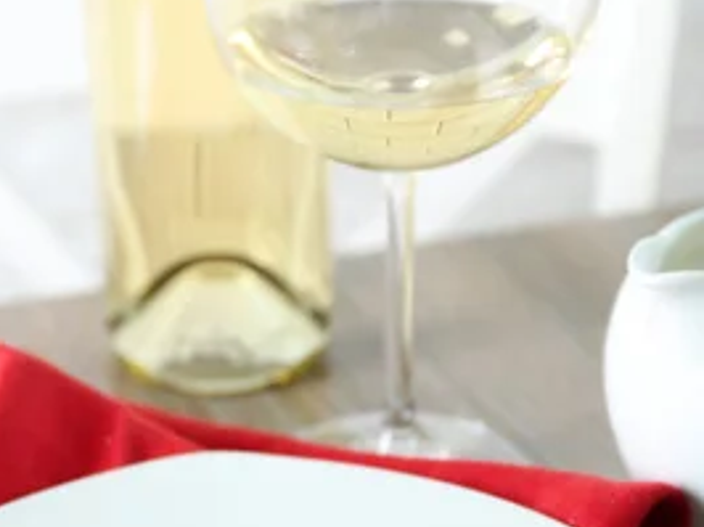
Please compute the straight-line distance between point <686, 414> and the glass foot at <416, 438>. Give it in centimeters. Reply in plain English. Close to 14.7 centimeters.
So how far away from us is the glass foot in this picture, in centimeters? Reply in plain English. The depth is 103.8 centimeters.
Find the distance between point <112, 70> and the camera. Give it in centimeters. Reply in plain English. 108.2 centimeters, roughly.
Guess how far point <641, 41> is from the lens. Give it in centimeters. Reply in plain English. Close to 143.1 centimeters.
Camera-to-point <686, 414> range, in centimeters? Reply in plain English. It's 90.7 centimeters away.
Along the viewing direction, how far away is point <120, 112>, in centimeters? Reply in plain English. Close to 108.9 centimeters.
